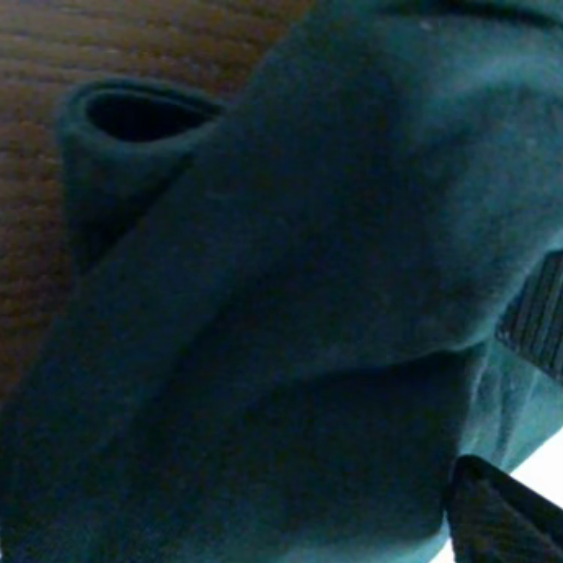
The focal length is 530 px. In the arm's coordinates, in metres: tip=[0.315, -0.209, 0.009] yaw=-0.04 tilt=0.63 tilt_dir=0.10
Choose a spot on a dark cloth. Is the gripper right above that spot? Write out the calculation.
Dark cloth: at (318, 223)
Spot straight below the gripper: (228, 484)
Offset right in the image ≈ 0.007 m
Offset up in the image ≈ 0.049 m
Image right, in the arm's axes = (cos(yaw), sin(yaw)) = (cos(-0.04), sin(-0.04)) = (0.999, -0.040)
Image up, in the arm's axes = (-sin(yaw), cos(yaw)) = (0.040, 0.999)
Move = offset right · image right + offset up · image up = 0.007 · (0.999, -0.040) + 0.049 · (0.040, 0.999) = (0.009, 0.049) m
Target = tip + move = (0.315, -0.209) + (0.009, 0.049) = (0.324, -0.160) m
Distance to move = √(0.009² + 0.049²) = 0.050 m
Lined up (within 0.02 m)? 0.050 ≥ 0.02, so no
